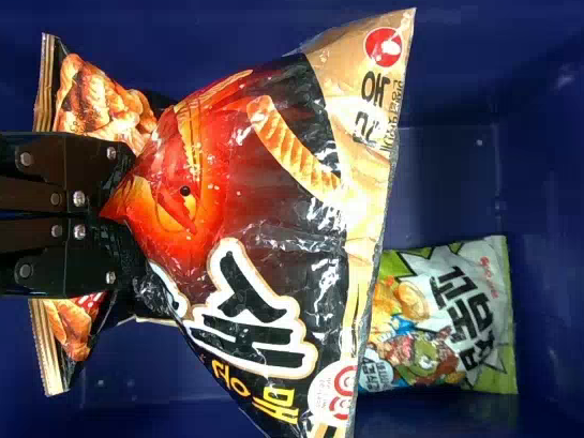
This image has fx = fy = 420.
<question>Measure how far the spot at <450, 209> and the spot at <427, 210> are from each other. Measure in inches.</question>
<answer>0.7 in.</answer>
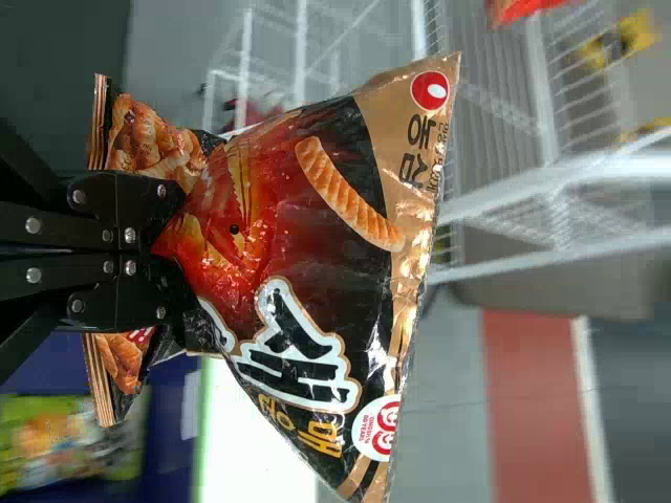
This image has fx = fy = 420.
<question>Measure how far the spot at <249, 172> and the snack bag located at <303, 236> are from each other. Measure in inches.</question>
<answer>1.1 in.</answer>
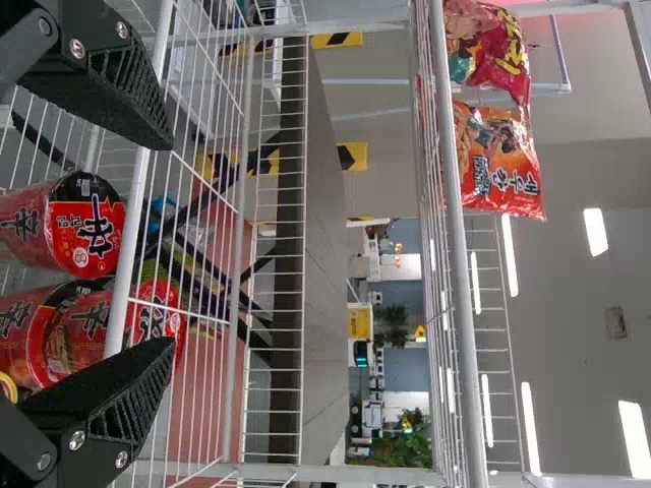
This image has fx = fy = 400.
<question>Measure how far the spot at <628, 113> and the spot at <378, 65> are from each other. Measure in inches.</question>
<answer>40.8 in.</answer>
